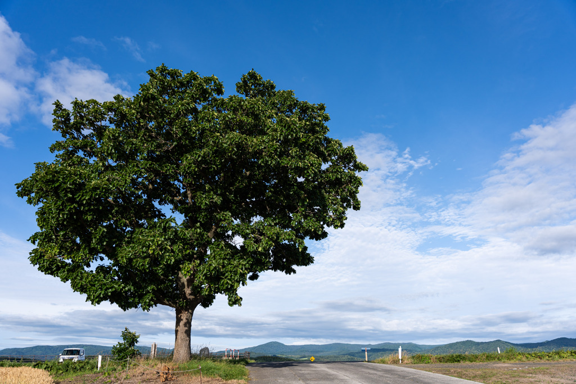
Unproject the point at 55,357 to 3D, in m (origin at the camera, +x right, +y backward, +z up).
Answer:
(-26.67, -39.09, -19.03)

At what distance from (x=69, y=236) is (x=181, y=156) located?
282 inches

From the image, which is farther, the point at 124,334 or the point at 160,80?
the point at 124,334

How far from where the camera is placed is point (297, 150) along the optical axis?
18.2 m

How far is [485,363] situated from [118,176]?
90.6 feet

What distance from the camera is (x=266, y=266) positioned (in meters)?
19.5

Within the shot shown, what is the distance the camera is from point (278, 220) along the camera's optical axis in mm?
19453

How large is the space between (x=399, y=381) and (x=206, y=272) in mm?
10505

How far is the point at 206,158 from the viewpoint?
18.6m

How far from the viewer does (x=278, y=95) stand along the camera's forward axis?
73.4 ft

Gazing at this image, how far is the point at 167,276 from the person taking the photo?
1977 cm

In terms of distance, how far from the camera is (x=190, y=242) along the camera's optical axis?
60.7 feet

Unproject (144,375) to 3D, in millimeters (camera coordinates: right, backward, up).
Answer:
(-7165, -17062, -9177)

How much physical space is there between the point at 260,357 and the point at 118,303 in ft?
76.3

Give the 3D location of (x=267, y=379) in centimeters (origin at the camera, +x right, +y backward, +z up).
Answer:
(-97, -1606, -885)

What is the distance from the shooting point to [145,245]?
1678 cm

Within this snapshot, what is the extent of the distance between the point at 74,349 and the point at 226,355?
17379mm

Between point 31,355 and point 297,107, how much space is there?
4919cm

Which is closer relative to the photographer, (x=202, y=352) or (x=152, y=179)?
(x=152, y=179)

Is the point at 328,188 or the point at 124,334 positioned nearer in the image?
the point at 328,188

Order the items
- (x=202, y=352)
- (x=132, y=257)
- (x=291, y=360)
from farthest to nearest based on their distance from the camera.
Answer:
(x=291, y=360), (x=202, y=352), (x=132, y=257)

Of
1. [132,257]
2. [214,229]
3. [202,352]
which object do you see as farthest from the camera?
[202,352]

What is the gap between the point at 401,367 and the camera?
2288cm
